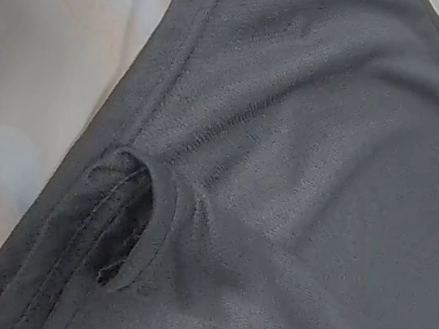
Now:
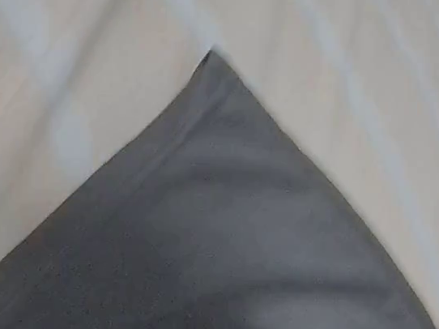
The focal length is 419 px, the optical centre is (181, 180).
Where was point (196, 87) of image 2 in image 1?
out of view
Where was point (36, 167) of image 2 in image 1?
out of view
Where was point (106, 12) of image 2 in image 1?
out of view
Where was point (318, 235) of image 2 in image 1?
out of view
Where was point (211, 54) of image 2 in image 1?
out of view
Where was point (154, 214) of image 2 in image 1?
out of view
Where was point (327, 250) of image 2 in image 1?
out of view
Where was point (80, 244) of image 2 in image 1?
out of view
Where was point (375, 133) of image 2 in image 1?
out of view
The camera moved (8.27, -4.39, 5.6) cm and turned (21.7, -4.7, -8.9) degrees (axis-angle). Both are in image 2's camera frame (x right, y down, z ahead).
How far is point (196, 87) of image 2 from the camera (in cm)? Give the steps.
Match in image 1: out of view, so can't triangulate
Depth by eye ≈ 16.1 cm
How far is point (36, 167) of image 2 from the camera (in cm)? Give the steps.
Match in image 1: out of view, so can't triangulate
Depth by eye ≈ 13.2 cm
